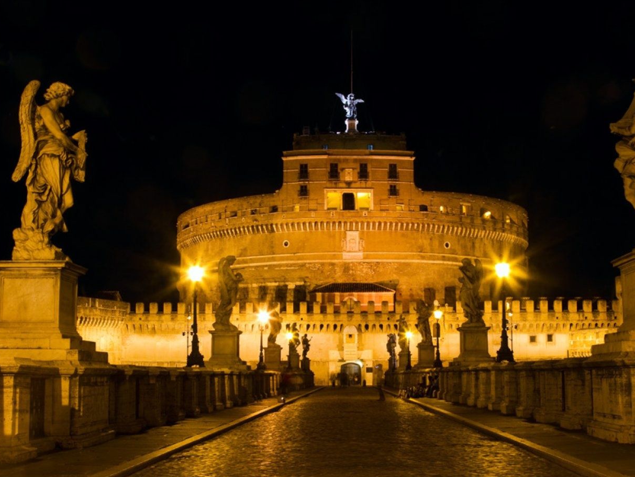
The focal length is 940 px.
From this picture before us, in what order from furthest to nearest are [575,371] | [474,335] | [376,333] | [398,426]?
1. [376,333]
2. [474,335]
3. [398,426]
4. [575,371]

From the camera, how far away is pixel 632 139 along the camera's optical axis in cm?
1174

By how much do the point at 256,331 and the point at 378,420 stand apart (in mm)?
52852

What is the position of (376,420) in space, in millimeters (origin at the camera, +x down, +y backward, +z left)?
(3669, -18900, -1184)

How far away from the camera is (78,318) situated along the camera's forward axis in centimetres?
6548

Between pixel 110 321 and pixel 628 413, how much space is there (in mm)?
62828

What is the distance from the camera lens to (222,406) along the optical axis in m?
21.1

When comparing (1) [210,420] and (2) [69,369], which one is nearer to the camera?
(2) [69,369]

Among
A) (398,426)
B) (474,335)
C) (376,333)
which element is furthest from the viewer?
(376,333)

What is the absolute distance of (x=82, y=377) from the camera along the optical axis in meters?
10.9

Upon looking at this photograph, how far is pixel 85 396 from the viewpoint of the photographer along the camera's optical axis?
11.1 meters

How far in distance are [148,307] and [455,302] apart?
25912 mm

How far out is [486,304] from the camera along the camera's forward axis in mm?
71868

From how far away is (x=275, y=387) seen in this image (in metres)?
34.9

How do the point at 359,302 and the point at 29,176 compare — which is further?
the point at 359,302

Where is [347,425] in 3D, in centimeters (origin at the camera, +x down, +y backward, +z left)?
(346, -1739, -56)

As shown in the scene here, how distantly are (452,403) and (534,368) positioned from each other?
9.38 meters

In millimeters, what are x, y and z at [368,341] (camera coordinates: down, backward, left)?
(7689, -69994, -3800)

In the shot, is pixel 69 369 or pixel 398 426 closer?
pixel 69 369

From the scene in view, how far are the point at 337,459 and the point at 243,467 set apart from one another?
1.27m

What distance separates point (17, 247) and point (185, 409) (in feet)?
22.6

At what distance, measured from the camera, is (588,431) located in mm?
12106

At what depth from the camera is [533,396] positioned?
16492mm
